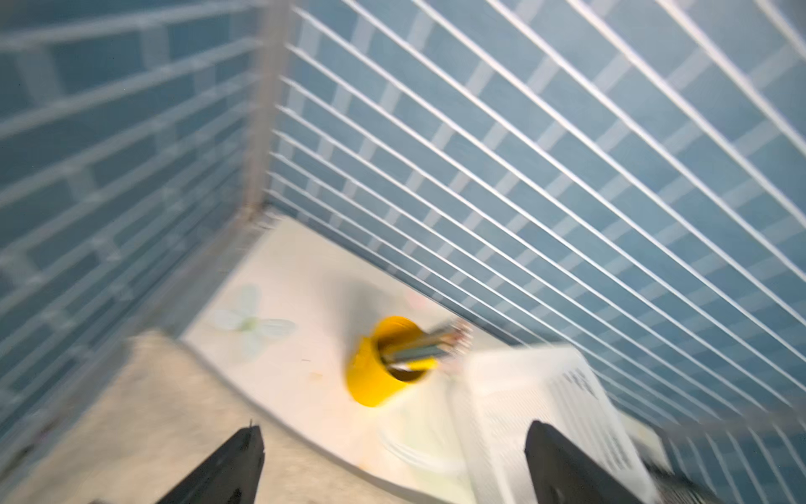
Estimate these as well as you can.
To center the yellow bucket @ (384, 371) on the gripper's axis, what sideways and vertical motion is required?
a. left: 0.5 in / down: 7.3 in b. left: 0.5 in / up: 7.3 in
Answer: a
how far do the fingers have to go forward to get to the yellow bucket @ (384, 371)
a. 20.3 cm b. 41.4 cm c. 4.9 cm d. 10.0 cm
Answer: a
